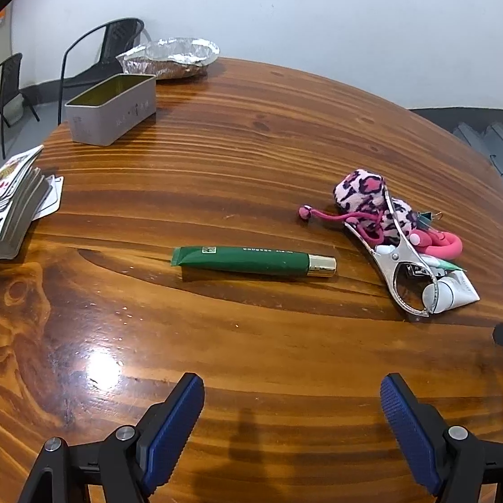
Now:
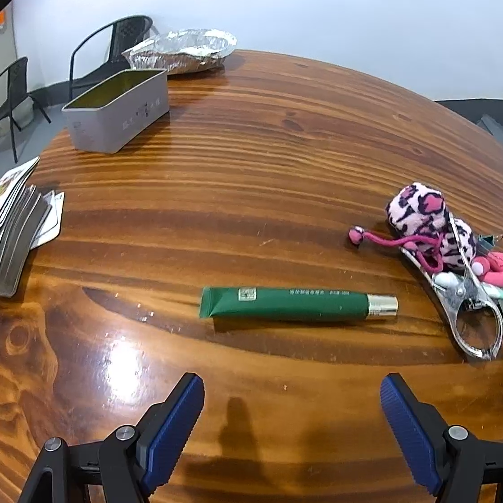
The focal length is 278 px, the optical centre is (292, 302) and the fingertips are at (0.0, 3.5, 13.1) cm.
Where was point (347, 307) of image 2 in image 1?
[290, 262]
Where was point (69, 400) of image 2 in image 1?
[57, 338]
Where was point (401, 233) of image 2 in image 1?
[344, 210]
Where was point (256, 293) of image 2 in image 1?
[216, 249]
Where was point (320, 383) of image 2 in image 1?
[266, 324]
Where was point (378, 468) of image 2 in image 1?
[319, 404]
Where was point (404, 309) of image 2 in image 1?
[345, 272]
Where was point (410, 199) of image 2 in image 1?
[353, 182]
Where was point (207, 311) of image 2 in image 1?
[176, 262]
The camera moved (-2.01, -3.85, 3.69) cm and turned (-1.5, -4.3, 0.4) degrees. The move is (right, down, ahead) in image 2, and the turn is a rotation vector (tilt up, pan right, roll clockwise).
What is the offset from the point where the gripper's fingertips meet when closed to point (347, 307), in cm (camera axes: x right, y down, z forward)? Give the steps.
Same point in image 1: (290, 262)
Lens distortion: small
Without the rotation = (290, 262) rotated by (1.5, 4.3, -0.4) degrees = (311, 254)
Parallax in y = 254 - 307 = -53 px
Pixels from centre = 254 - 302 = -48 px
Depth = (focal length × move down - pixels from centre × move ahead) / parallax = (278 × (-3.85) - (-48) × 3.69) / (-53) = (-1070.3 - (-177.12)) / (-53) = -893.18 / (-53) = 16.9 cm
Right of the camera = (x - centre x) × depth / focal length = (347 - 292) × 16.9 / 278 = 3.3 cm
Down from the camera = (y - centre y) × depth / focal length = (307 - 302) × 16.9 / 278 = 0.3 cm
From the fingertips = (right, down, depth) - fingertips = (3.3, 0.3, 16.9) - (0.0, 3.5, 13.1) = (3.3, -3.2, 3.8) cm
Between the fingers? no
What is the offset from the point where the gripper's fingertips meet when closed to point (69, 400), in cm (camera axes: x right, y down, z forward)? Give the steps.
Same point in image 1: (57, 338)
Lens distortion: too large to triangulate
Estimated depth ≈ 12.5 cm
Right of the camera ≈ -14.0 cm
Down from the camera ≈ 6.1 cm
From the fingertips = (right, down, depth) - fingertips = (-14.0, 6.1, 12.5) - (0.0, 3.5, 13.1) = (-14.0, 2.6, -0.6) cm
Between the fingers? no
